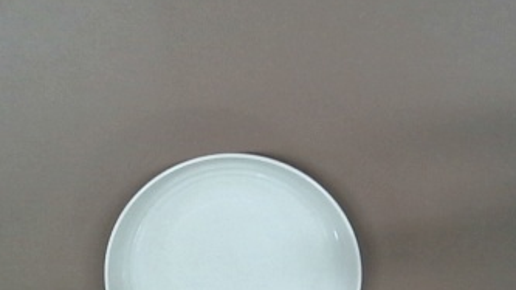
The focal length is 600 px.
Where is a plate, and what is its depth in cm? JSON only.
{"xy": [233, 267], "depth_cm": 48.2}
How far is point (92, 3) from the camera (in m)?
0.432
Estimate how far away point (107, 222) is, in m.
0.475
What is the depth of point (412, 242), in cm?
48.3
